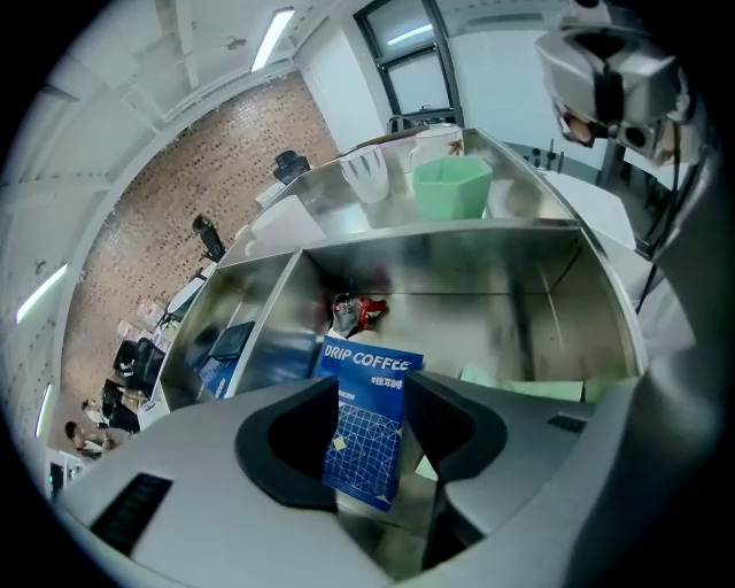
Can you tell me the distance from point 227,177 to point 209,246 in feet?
4.720

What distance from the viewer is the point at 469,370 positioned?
4.38 inches

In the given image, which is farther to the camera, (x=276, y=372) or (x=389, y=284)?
(x=389, y=284)

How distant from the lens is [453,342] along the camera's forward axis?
0.440 feet

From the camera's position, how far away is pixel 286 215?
0.208 metres

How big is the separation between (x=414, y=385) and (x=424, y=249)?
90mm

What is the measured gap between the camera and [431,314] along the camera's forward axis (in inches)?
6.09

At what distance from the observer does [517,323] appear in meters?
0.119

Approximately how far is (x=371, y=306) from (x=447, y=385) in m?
0.109

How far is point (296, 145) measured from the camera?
2.385 m

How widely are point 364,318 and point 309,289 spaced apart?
0.196ft

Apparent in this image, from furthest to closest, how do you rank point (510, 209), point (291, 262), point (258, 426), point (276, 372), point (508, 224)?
point (510, 209)
point (291, 262)
point (276, 372)
point (508, 224)
point (258, 426)

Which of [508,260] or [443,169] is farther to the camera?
[443,169]

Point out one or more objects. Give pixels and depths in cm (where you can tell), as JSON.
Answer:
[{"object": "green cup", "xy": [450, 190], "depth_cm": 10.7}, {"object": "blue drip coffee packet", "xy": [365, 461]}, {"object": "small red-and-dark wrapper", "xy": [357, 311], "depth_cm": 16.8}, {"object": "pale green sheet", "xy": [523, 385]}]

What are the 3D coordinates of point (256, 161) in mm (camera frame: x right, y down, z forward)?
(-1821, -2129, 2114)

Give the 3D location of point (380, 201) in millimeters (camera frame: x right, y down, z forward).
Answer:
(23, -172, 306)

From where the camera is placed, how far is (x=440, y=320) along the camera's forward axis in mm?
148

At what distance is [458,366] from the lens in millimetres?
123
